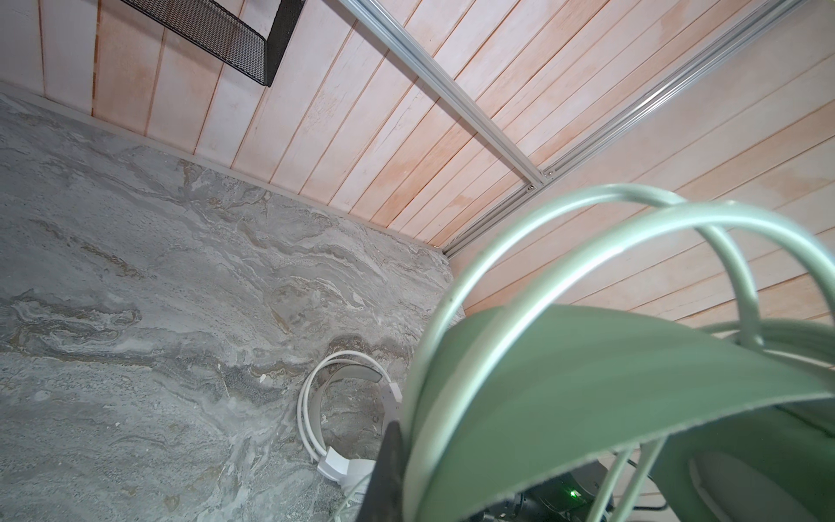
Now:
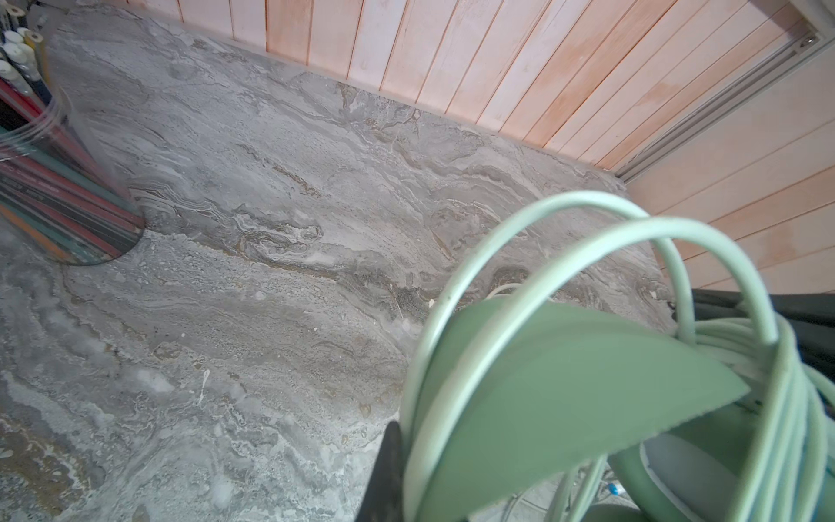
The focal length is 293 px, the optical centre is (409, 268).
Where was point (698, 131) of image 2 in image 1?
[486, 228]
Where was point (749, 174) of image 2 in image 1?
[512, 262]
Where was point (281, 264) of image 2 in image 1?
[78, 356]
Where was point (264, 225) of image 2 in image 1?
[59, 313]
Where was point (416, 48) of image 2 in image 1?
[268, 142]
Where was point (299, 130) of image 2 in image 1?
[124, 207]
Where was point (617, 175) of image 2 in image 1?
[443, 251]
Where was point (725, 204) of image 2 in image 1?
[502, 280]
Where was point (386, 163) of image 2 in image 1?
[228, 242]
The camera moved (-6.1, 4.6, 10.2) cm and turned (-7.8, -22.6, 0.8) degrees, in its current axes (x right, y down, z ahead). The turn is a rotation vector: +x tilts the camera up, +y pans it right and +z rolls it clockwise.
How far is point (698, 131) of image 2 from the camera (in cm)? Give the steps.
Match in image 1: (486, 228)
Lens distortion: small
Without the rotation = (486, 228) rotated by (7.8, 22.6, -0.8) degrees = (637, 170)
Shift in x = 637 − 698 = -61 px
Pixels from centre = 637 − 409 = 228 px
Depth = (focal length × move right − pixels from centre × move ahead) ÷ shift = (293 × (-6.1) − 228 × 10.2) ÷ (-61) = (-1787.3 − 2325.6) ÷ (-61) = -4112.9 ÷ (-61) = 67.4 cm
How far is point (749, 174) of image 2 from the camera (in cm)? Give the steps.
Match in image 1: (512, 262)
Lens distortion: small
Without the rotation = (512, 262) rotated by (7.8, 22.6, -0.8) degrees = (675, 211)
Shift in x = 675 − 749 = -74 px
Pixels from centre = 675 − 409 = 266 px
Depth = (focal length × move right − pixels from centre × move ahead) ÷ shift = (293 × (-6.1) − 266 × 10.2) ÷ (-74) = (-1787.3 − 2713.2) ÷ (-74) = -4500.5 ÷ (-74) = 60.8 cm
